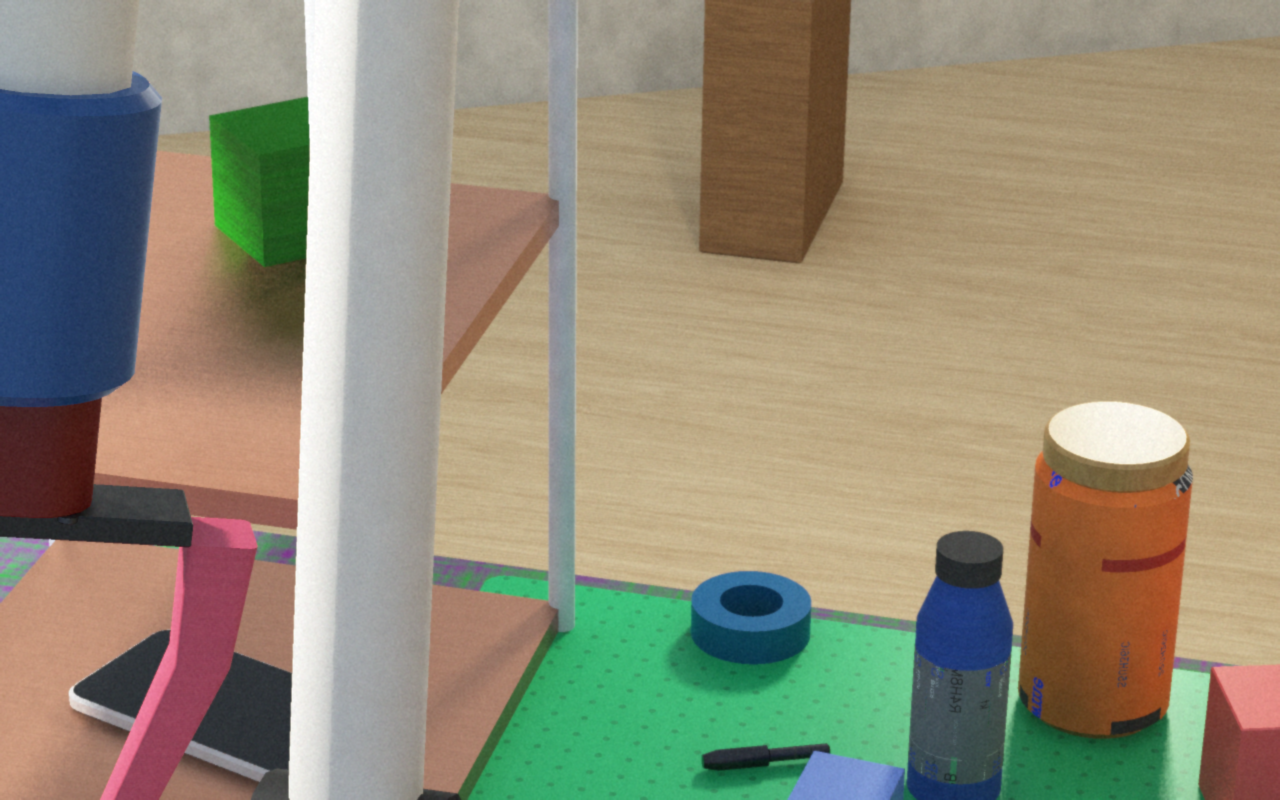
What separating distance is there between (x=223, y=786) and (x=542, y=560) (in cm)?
209.9

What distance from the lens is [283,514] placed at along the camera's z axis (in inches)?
47.52

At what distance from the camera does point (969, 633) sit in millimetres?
1396

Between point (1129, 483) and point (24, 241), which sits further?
point (1129, 483)

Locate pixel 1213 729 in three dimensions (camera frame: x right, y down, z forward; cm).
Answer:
(26.2, 15.1, 142.8)

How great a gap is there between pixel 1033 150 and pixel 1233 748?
3.312 m

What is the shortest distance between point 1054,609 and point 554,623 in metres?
0.257

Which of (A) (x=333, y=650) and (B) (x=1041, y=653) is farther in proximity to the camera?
(B) (x=1041, y=653)

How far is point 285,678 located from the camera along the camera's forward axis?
4.894 ft

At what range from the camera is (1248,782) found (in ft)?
4.573

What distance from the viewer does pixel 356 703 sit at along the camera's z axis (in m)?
1.033

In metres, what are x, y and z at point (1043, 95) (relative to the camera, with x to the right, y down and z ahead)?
(0.627, -0.473, 4.855)

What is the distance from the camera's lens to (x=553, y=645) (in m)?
1.564

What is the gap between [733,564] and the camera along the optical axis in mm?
3518

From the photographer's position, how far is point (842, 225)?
4.387 metres

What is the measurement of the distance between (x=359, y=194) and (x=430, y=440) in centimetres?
8.8

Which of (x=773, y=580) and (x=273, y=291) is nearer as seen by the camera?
(x=273, y=291)

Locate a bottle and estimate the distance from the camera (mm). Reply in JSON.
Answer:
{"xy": [961, 674], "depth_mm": 1403}
